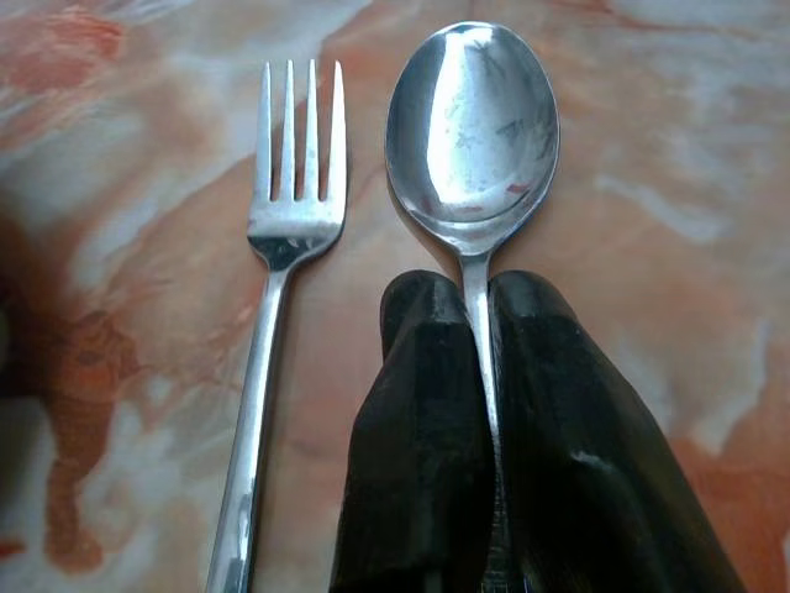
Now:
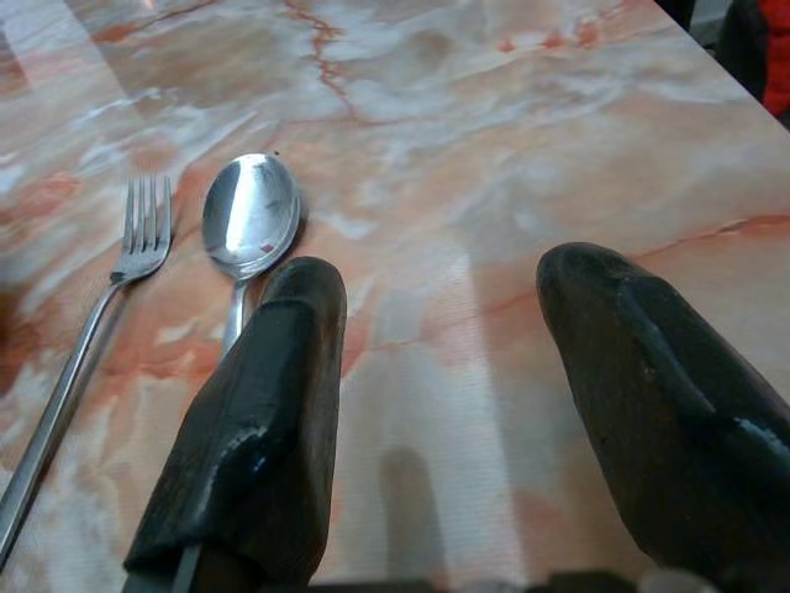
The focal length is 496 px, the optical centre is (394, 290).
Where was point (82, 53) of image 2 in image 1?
out of view
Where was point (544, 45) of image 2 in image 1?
out of view
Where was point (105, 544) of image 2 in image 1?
out of view
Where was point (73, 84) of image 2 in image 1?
out of view
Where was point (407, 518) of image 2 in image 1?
out of view
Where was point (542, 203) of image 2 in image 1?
out of view
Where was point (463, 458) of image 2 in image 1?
out of view
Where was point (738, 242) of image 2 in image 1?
out of view
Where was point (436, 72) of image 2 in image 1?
out of view
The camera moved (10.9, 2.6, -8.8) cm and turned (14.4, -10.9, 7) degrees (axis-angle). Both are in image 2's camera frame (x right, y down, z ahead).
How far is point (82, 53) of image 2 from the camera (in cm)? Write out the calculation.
Match in image 1: out of view, so can't triangulate
Depth by eye ≈ 49.5 cm
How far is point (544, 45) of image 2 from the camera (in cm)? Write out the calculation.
Match in image 1: out of view, so can't triangulate
Depth by eye ≈ 25.9 cm
